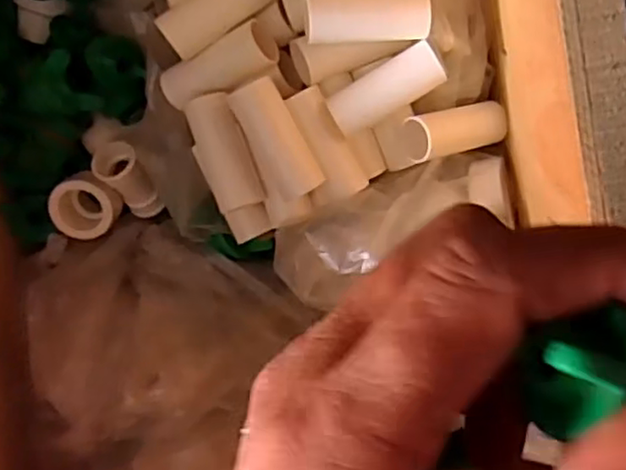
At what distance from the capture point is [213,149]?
1.086 feet

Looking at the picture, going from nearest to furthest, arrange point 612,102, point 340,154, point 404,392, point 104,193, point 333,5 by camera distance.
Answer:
1. point 404,392
2. point 612,102
3. point 333,5
4. point 340,154
5. point 104,193

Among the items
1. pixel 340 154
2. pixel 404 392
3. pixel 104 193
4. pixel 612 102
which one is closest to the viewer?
pixel 404 392

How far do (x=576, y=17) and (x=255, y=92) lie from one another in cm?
15.7

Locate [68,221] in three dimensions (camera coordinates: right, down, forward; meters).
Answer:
(-0.132, -0.008, 0.381)

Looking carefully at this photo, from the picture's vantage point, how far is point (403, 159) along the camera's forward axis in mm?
354

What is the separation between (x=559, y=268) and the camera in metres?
0.108

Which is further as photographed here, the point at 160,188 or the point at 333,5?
the point at 160,188

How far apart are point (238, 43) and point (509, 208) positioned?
0.512ft

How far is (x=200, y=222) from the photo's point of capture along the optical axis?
0.366 m

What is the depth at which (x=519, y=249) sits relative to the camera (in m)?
0.109

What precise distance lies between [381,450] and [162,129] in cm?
27.2

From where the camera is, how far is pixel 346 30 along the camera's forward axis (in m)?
0.300

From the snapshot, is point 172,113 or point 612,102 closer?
point 612,102

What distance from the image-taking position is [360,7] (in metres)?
0.301

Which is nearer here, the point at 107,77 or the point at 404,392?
the point at 404,392

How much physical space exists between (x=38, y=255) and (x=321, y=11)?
0.680ft

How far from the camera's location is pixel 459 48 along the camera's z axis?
324 millimetres

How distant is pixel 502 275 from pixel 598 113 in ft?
0.390

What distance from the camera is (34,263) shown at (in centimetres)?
38.4

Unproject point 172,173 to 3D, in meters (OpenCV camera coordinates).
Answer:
(-0.071, -0.032, 0.354)

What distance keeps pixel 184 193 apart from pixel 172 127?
0.034 metres

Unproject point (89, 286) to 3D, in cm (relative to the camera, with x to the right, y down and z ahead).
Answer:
(-11.8, 2.7, 37.4)
